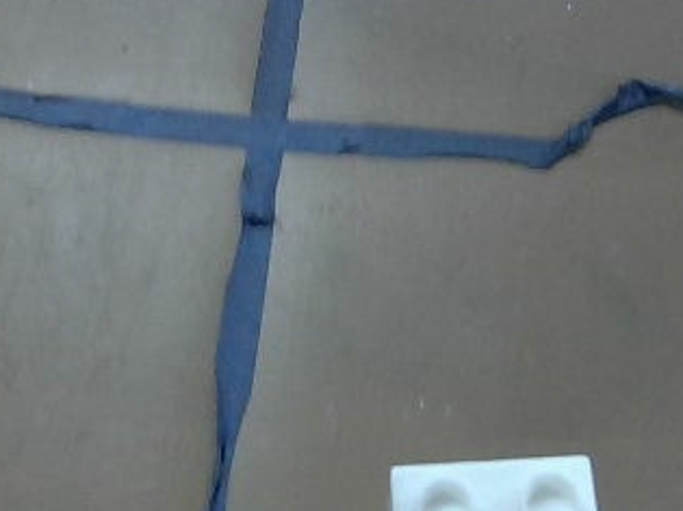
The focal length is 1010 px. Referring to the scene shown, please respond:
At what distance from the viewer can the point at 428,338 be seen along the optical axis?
0.25 metres

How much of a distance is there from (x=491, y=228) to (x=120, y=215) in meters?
0.10

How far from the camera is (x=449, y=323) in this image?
0.831 feet

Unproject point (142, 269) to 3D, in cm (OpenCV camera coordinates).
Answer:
(-5.0, 0.4, 26.1)

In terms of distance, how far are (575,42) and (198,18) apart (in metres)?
0.11

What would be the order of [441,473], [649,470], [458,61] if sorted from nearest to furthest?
[441,473]
[649,470]
[458,61]

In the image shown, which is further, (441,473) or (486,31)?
(486,31)

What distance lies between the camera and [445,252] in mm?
261

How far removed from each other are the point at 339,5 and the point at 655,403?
5.62 inches

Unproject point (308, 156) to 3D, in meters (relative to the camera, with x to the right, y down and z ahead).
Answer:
(-0.009, -0.027, 0.273)

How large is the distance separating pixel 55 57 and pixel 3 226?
52mm

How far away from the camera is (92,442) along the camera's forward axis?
0.24m

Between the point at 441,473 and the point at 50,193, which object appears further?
the point at 50,193

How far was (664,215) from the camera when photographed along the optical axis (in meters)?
0.26

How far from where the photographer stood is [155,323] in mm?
255

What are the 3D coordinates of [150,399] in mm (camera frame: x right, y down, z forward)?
(-46, 35, 247)

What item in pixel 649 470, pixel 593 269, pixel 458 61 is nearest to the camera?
pixel 649 470

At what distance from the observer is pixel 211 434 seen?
9.59 inches

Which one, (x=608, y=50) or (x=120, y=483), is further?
(x=608, y=50)

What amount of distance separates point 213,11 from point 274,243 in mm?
75

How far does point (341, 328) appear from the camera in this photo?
253 millimetres

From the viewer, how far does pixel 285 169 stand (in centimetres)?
27.2
